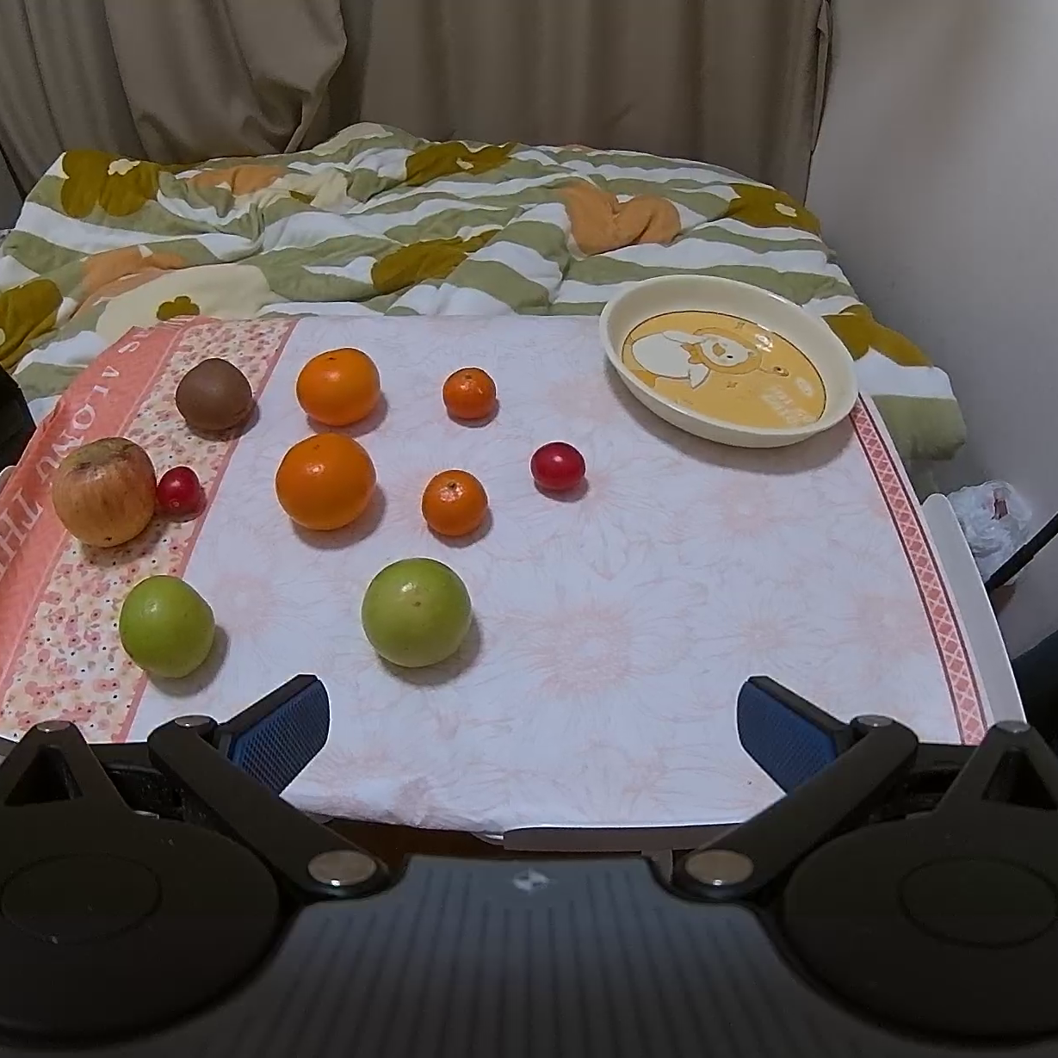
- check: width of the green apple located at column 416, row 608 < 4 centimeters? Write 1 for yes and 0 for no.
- 0
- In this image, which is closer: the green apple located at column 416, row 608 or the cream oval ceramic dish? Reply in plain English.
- The green apple, by the look of it.
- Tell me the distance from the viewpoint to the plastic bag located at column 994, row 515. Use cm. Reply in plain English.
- It's 72.2 centimeters away.
